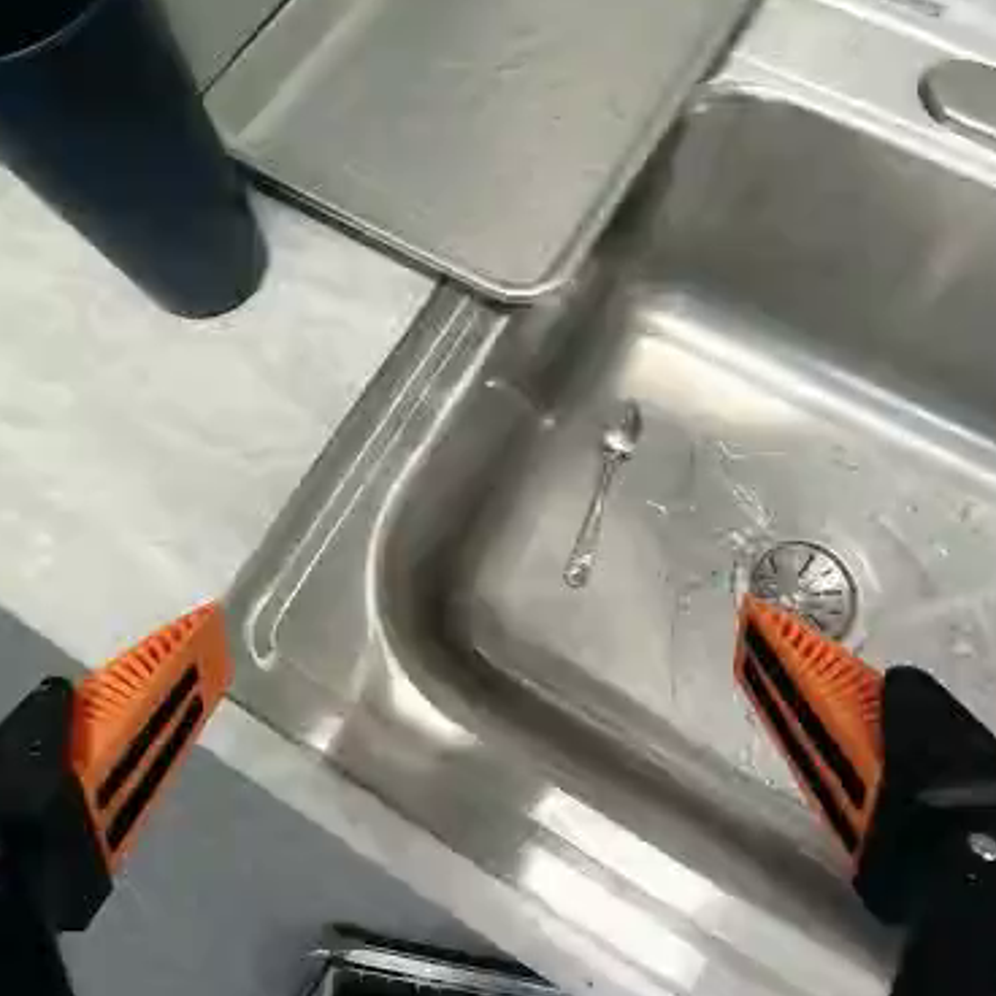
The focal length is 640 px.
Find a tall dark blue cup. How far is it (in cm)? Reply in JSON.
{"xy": [93, 98], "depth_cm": 20.7}
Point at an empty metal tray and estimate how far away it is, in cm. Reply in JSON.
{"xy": [469, 66], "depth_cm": 38.1}
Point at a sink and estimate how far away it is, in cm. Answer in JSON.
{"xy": [886, 331], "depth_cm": 45.8}
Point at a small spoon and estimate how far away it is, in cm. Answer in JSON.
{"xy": [604, 496], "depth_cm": 51.1}
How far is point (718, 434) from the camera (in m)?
0.515
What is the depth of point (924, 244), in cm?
39.8
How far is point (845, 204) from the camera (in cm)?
40.5
